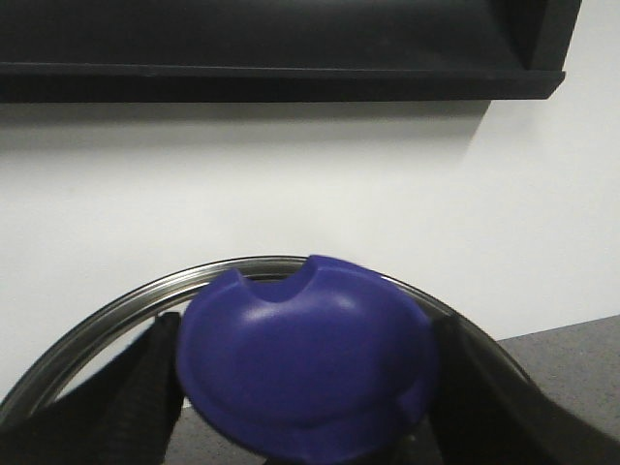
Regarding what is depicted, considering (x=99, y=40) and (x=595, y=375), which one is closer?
(x=99, y=40)

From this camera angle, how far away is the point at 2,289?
0.365m

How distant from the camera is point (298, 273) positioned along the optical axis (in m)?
0.122

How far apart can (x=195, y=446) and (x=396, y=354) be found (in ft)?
1.261

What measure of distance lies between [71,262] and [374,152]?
0.269 meters

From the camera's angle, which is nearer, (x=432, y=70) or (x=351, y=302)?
(x=351, y=302)

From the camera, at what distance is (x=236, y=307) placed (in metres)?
0.112

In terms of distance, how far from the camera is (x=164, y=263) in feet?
1.321

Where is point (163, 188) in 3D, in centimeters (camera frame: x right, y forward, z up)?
(-11.7, 38.0, 2.0)

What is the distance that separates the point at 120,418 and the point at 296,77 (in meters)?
0.267

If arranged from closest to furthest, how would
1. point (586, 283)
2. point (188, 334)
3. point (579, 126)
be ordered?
1. point (188, 334)
2. point (579, 126)
3. point (586, 283)

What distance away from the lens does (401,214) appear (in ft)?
1.547

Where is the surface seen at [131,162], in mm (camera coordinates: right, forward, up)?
(-136, 364, 39)

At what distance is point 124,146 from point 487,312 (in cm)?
42.5

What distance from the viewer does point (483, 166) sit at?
1.595 feet

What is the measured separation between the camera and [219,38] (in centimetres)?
30.4

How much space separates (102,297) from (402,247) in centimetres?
28.1

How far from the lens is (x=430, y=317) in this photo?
0.752ft

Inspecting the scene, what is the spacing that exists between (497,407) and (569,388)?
1.683ft

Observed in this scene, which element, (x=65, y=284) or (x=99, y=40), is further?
(x=65, y=284)

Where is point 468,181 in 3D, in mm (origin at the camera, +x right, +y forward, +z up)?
(160, 486, 32)

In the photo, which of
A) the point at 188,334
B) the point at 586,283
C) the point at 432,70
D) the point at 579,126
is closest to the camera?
the point at 188,334

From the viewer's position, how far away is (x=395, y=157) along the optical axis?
0.447 m
